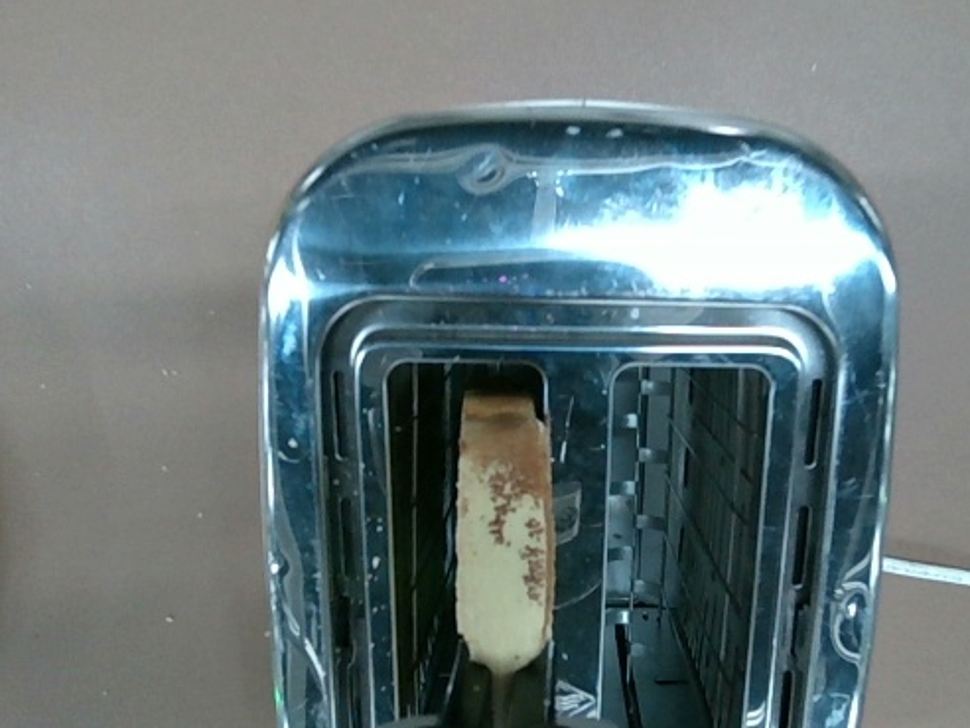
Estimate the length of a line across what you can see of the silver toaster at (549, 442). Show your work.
Real size ~ 14.8 cm
Edges: (263, 416), (885, 473)
Size in the image = sqrt((885 - 263)**2 + (473 - 416)**2) = 625 px
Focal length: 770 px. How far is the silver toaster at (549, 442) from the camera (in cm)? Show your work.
Distance from the camera = focal length * real size / size in the image = 770 * 14.8 / 625 = 18.2 cm
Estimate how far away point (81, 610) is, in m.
0.38
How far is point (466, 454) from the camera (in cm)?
15.9
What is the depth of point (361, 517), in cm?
18.4
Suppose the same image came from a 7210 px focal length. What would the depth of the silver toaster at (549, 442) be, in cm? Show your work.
Distance from the camera = focal length * real size / size in the image = 7210 * 14.8 / 625 = 170.7 cm
